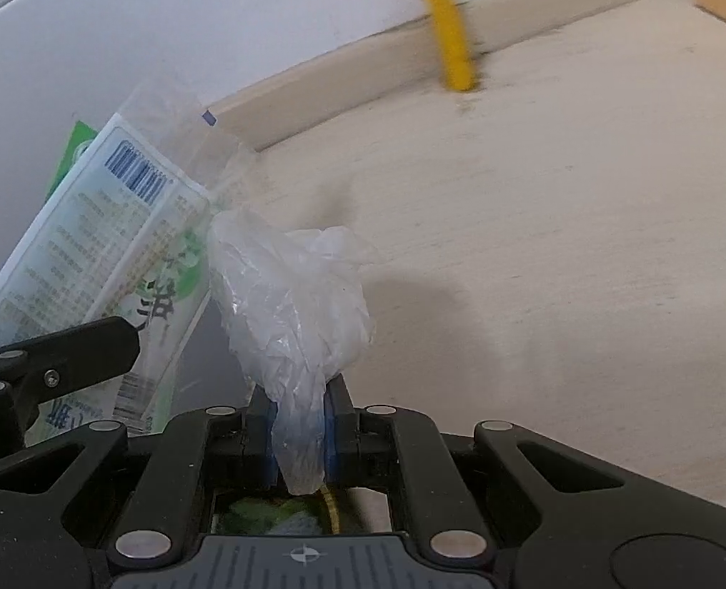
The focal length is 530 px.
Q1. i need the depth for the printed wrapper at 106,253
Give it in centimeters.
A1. 15.3 centimeters

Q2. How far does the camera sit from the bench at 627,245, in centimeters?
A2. 23.5 centimeters

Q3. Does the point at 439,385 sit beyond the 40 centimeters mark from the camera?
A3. No

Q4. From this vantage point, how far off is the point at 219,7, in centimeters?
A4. 27.9 centimeters

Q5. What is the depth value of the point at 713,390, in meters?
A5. 0.181 meters

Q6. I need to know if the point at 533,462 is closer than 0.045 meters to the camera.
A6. No

